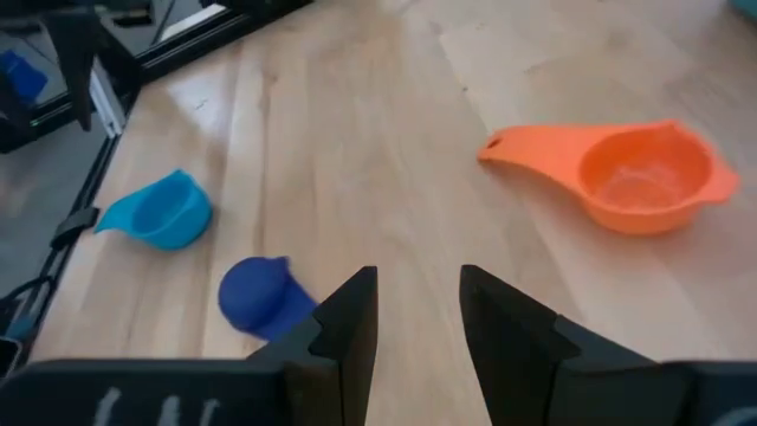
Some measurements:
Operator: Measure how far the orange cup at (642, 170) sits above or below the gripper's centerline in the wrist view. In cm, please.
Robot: 0.6 centimeters up
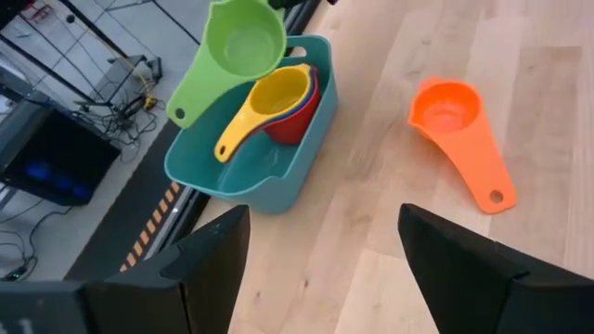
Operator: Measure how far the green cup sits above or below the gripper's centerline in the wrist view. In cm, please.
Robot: 6.3 centimeters up
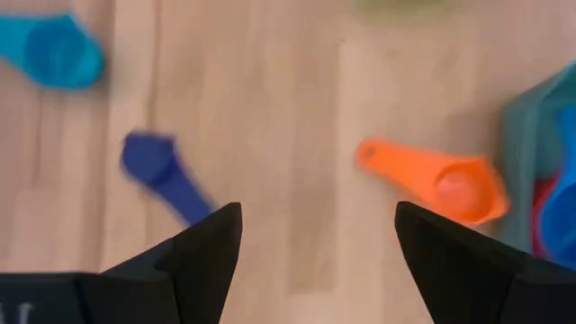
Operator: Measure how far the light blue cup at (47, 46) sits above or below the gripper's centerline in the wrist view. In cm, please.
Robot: 6.5 centimeters up
